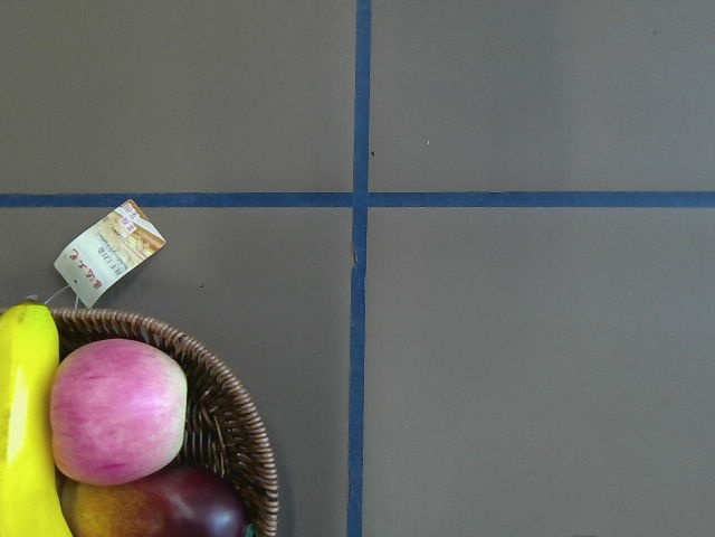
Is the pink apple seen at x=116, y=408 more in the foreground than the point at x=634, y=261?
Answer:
Yes
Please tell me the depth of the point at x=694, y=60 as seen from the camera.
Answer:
Approximately 13.0 inches
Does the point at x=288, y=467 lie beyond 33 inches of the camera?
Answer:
No
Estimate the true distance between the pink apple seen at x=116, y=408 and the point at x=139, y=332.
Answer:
Approximately 2.3 inches
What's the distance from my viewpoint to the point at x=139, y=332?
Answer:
Approximately 12.8 inches
